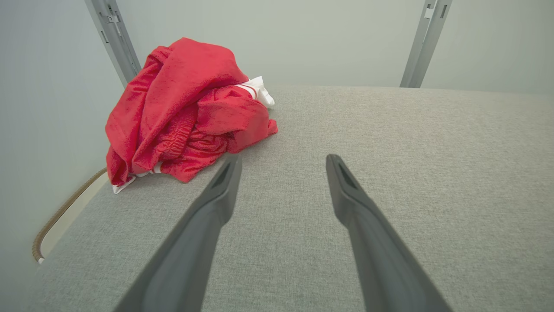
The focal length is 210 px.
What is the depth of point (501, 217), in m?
0.20
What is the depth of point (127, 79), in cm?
72.8
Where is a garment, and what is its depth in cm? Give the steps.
Position in the image: (186, 112)
Edge pixels: (146, 59), (205, 167)
Size in pixels = √((205 - 146)² + (167 - 59)²) = 123 px
Real size ≈ 15.5 cm
Depth = focal length × real size / size in pixels = 210 × 15.5 / 123 = 26.5 cm
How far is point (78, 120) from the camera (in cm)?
54.2
